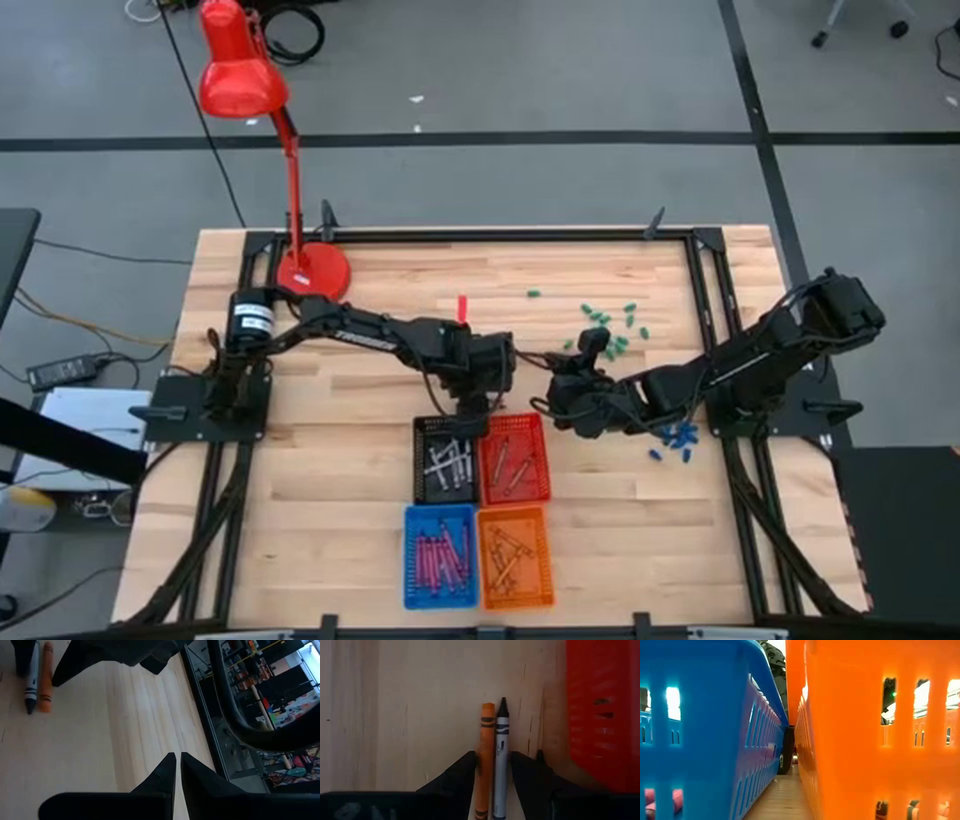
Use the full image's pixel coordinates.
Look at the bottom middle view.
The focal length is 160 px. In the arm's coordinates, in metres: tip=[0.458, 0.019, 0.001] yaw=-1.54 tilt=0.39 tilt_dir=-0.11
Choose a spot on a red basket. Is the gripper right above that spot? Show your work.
Red basket: pixel (602, 710)
Going straight down, the gripper lands at: (495, 759)
Offset right in the image ≈ 0.046 m
Offset up in the image ≈ 0.028 m
Image right, in the arm's axes = (cos(yaw), sin(yaw)) = (cos(-1.54), sin(-1.54)) = (0.031, -1.000)
Image up, in the arm's axes = (-sin(yaw), cos(yaw)) = (1.000, 0.031)
Move = offset right × image right + offset up × image up = 0.046 × (0.031, -1.000) + 0.028 × (1.000, 0.031) = (0.029, -0.045) m
Target = tip + move = (0.458, 0.019) + (0.029, -0.045) = (0.487, -0.026) m
Distance to move = √(0.029² + (-0.045)²) = 0.054 m
Lined up (within 0.02 m)? 0.054 ≥ 0.02, so no
